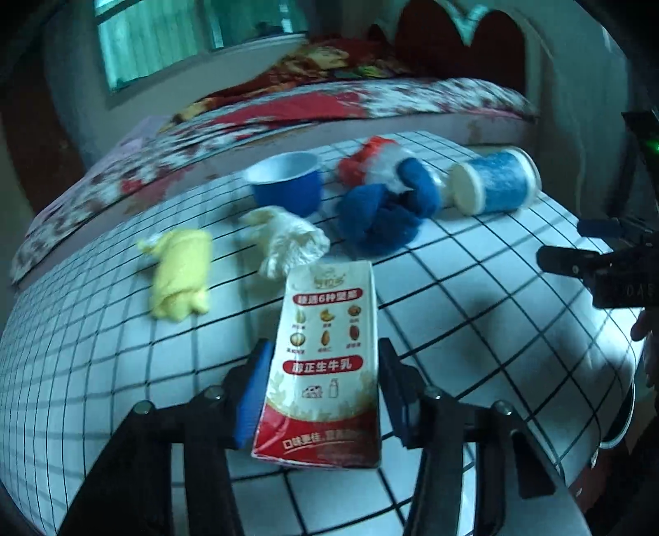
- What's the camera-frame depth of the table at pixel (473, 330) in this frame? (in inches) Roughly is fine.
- 5 in
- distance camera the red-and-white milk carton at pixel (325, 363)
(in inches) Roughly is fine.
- 4 in
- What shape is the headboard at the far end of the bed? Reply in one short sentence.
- Its top edge is curved into rounded, scalloped humps.
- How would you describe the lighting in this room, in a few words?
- Dim, with a cool bluish-green tint
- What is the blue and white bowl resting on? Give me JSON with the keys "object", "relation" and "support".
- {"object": "blue and white bowl", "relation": "on", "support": "table"}
